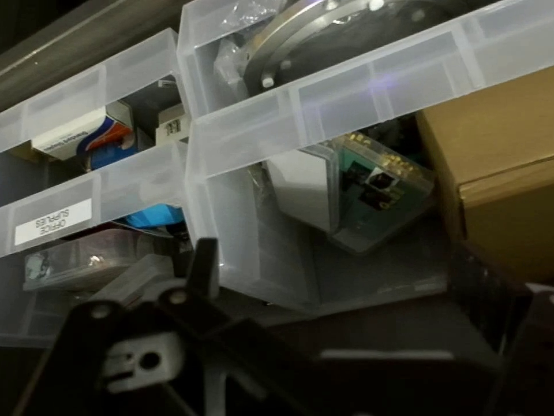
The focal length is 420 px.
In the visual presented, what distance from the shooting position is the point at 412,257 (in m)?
0.470

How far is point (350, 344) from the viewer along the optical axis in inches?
18.82

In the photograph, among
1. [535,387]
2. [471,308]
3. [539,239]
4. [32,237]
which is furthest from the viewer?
[32,237]

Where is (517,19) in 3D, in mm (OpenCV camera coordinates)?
(132, -104, 240)

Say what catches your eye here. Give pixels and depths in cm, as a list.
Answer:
- cardboard box (528, 156): 23.5 cm
- green circuit board (384, 188): 33.2 cm

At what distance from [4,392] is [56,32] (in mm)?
359

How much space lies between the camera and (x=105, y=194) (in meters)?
0.351

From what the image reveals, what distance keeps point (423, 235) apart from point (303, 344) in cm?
18.5

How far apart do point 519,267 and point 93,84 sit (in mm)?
402

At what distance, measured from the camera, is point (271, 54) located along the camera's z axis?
12.36 inches

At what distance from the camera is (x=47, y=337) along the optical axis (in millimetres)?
459

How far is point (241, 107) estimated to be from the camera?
298 mm

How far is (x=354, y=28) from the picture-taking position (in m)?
0.298

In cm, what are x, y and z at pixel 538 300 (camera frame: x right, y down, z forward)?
(7.2, 2.5, 12.0)

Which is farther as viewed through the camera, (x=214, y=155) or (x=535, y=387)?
(x=214, y=155)

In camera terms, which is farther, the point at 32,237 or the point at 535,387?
the point at 32,237

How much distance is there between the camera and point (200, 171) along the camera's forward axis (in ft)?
0.956

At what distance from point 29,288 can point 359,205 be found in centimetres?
34.5
